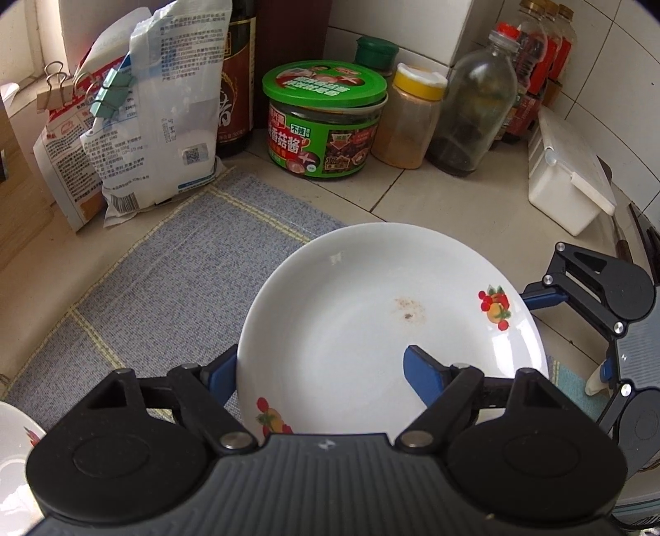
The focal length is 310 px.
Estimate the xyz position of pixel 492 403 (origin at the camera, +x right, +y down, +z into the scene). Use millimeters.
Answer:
(56, 43, 87)

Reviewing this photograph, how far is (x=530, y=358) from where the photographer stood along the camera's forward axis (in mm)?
152

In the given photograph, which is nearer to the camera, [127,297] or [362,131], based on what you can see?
[127,297]

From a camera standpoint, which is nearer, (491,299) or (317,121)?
(491,299)

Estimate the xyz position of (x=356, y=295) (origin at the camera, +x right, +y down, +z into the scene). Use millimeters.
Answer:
(17, 11, 175)

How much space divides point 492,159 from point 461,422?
1.251 ft

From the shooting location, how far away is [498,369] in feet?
0.54

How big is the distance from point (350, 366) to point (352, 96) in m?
0.18

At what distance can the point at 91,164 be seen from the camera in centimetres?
15.7

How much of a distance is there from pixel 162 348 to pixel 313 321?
92 mm

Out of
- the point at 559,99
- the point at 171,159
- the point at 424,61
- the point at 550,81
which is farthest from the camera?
the point at 559,99

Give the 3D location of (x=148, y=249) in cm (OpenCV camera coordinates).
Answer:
(-12.8, -1.9, 19.4)

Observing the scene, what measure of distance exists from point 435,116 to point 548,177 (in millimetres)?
152

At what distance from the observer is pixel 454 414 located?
67mm

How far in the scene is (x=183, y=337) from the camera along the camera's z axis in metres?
0.17

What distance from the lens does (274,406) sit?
5.27 inches

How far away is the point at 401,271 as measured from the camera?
0.603 ft

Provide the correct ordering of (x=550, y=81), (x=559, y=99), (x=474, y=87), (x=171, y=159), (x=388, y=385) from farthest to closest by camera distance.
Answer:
(x=559, y=99)
(x=550, y=81)
(x=474, y=87)
(x=171, y=159)
(x=388, y=385)

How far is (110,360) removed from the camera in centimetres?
14.8

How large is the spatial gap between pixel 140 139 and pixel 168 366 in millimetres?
152

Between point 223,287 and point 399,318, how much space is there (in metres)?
0.11

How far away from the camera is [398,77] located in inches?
8.89

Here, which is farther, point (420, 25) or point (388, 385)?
point (420, 25)
